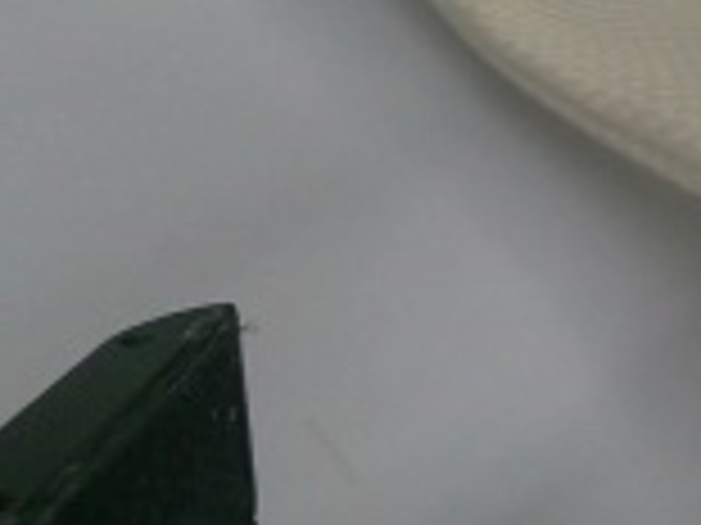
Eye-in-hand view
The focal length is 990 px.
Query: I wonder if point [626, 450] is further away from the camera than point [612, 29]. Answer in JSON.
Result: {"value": false}
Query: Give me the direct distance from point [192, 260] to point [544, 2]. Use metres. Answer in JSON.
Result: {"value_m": 0.090}
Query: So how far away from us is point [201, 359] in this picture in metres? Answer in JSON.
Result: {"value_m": 0.091}
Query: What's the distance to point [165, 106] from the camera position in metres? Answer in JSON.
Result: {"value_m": 0.208}
